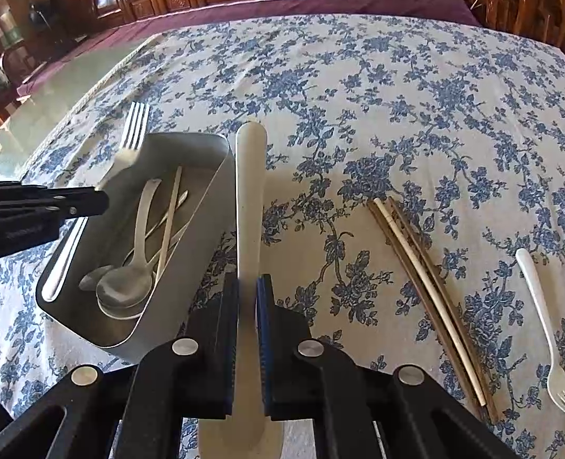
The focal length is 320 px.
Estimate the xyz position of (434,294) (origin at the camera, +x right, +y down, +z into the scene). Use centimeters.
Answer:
(11.4, 5.0, 22.1)

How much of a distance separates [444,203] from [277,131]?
198 millimetres

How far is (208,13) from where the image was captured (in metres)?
1.060

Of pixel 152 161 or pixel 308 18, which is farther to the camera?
pixel 308 18

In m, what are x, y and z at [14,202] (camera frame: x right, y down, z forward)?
(-0.150, -0.012, 0.135)

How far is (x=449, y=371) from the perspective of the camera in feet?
0.625

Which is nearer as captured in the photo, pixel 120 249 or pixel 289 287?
pixel 289 287

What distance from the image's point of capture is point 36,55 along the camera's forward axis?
47.31 inches

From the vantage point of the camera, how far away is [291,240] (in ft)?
0.896

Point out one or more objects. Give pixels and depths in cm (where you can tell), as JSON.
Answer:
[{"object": "long white spoon", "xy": [250, 187], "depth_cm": 13.5}, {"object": "white plastic fork", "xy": [545, 323]}, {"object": "tin", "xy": [196, 213], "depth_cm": 23.4}]

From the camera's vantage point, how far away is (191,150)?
316mm

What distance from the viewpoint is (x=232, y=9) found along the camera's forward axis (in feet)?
3.367

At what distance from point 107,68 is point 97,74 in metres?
0.028

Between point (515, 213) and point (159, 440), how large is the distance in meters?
0.318

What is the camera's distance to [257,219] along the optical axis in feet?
0.437

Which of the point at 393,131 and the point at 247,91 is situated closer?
the point at 393,131

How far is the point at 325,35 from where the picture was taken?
49.7 cm

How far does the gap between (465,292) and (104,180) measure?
11.87 inches
